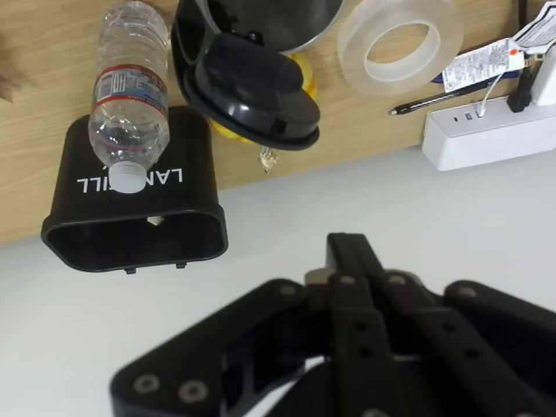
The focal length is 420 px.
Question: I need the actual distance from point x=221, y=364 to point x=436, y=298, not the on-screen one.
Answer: 65 mm

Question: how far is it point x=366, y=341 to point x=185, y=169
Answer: 416 mm

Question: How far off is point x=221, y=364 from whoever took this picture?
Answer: 92 mm

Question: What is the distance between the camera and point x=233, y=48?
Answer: 240 mm

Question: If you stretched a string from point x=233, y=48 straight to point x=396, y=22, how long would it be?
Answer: 273 mm

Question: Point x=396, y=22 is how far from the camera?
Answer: 445 mm

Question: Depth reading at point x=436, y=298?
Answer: 122 mm

